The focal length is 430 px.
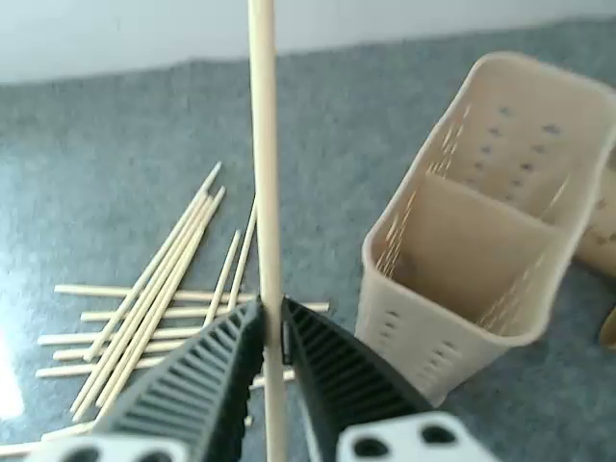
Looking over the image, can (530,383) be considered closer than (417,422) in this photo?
No

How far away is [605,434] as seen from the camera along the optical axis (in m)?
0.279

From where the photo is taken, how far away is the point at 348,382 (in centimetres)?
9.1

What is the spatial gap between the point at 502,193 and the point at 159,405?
270 mm

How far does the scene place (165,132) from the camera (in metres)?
0.449

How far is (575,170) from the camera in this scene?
23.9 centimetres

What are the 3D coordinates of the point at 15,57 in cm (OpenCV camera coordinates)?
(-31.2, -18.7, 46.4)

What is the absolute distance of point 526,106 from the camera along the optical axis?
238mm

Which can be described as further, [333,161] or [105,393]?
[333,161]

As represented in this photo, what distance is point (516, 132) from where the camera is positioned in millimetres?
254

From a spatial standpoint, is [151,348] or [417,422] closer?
[417,422]

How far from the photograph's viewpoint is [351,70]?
480 millimetres

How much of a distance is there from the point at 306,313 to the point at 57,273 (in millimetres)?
330

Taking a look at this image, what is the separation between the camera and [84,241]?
38.6 cm

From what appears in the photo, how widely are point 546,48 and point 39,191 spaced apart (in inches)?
21.38

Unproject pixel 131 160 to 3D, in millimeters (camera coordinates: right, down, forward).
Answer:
(-174, -71, 433)

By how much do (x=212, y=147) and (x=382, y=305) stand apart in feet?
0.976

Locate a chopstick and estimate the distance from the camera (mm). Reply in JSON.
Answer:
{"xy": [262, 144], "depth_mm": 116}
